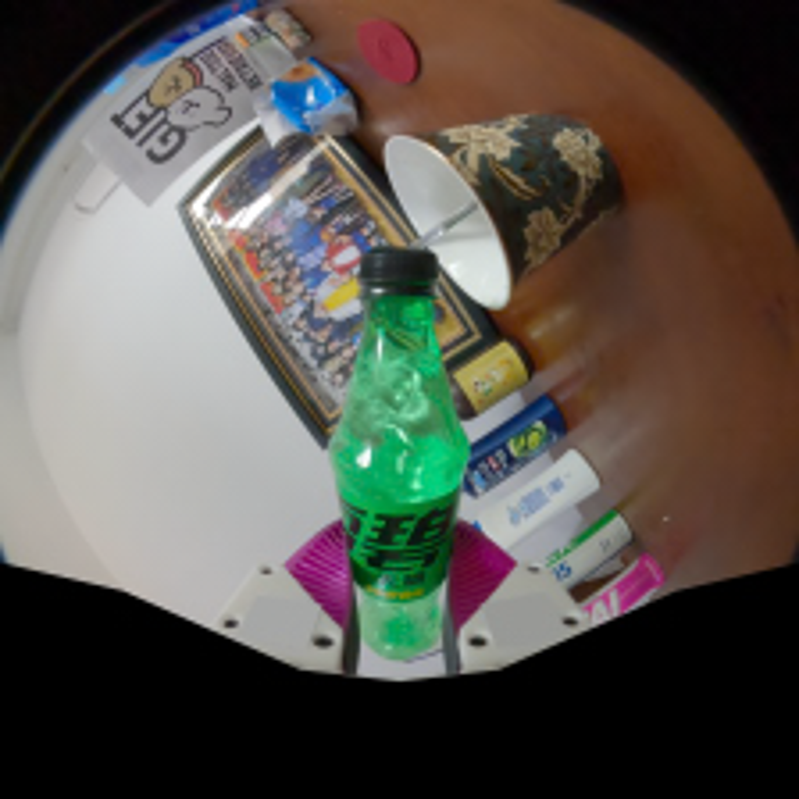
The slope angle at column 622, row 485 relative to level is 0 deg.
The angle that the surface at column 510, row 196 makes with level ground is 76 deg.
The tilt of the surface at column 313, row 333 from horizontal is 76 deg.
